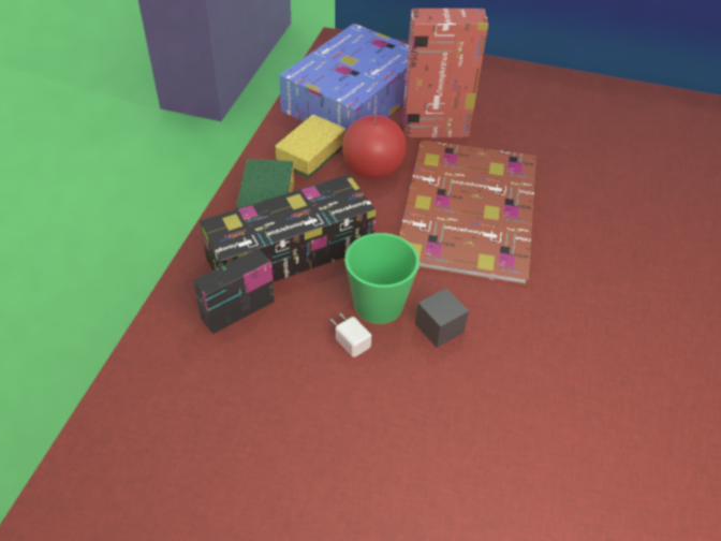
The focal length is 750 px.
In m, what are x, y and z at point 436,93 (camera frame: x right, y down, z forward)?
(0.101, -0.237, 1.011)

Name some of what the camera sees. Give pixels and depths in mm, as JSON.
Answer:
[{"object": "box", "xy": [347, 78], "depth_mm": 1049}, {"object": "charger", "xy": [352, 335], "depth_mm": 795}, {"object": "cube", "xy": [441, 318], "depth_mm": 796}]

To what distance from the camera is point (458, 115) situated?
1.038m

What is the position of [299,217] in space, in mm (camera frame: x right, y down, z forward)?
(-70, -61, 855)

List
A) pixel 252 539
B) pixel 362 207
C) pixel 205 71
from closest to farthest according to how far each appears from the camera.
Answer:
1. pixel 252 539
2. pixel 362 207
3. pixel 205 71

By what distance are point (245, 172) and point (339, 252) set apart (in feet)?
0.555

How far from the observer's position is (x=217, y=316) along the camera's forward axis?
0.804 meters

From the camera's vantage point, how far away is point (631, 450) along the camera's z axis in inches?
29.24

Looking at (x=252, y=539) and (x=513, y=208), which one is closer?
(x=252, y=539)

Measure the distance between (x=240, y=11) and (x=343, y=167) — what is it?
3.942 ft

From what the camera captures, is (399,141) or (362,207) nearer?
(362,207)

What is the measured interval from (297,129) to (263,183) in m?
0.124

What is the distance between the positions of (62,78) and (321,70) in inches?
57.04

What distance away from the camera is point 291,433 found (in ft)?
2.433

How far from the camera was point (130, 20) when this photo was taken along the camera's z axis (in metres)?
2.439

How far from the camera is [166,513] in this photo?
2.234ft

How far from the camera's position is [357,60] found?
1.081m

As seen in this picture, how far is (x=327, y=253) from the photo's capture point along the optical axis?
0.883 metres
